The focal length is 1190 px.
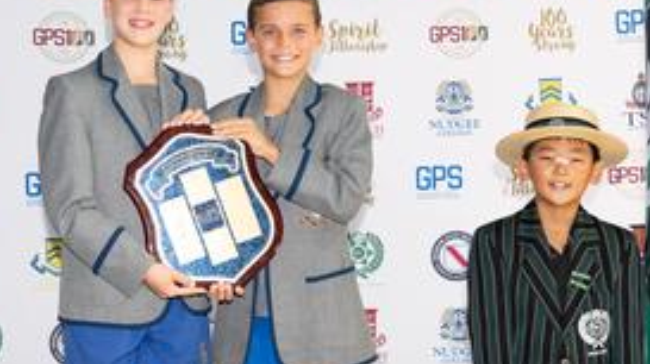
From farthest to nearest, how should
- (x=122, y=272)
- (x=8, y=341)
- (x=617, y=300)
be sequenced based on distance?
1. (x=8, y=341)
2. (x=617, y=300)
3. (x=122, y=272)

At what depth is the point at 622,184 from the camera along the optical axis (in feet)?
12.1

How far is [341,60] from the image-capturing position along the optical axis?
3.64 m

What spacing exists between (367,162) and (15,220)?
1.42 m

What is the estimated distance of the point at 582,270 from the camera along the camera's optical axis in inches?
109

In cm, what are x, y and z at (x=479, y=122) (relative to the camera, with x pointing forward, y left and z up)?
(368, -46, 18)

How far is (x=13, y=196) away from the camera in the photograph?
3.53m

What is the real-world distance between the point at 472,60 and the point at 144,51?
1450 millimetres

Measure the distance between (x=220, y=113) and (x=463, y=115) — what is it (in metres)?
1.22

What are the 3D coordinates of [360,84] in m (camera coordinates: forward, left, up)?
(3.65, -0.10, 0.29)

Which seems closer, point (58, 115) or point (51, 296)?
point (58, 115)

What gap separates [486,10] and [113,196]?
1.65m

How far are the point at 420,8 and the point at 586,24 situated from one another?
51cm

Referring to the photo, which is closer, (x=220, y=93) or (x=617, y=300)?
(x=617, y=300)

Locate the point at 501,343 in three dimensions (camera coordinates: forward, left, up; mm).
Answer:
(2747, -399, -370)

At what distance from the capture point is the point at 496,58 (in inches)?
145

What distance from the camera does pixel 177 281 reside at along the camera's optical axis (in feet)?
7.57

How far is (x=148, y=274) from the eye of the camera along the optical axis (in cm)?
229

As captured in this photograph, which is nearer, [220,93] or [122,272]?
[122,272]

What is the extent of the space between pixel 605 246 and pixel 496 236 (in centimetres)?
25

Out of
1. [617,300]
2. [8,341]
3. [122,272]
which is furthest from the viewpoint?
[8,341]

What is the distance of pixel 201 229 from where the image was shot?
2.41 metres

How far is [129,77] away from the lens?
248 cm
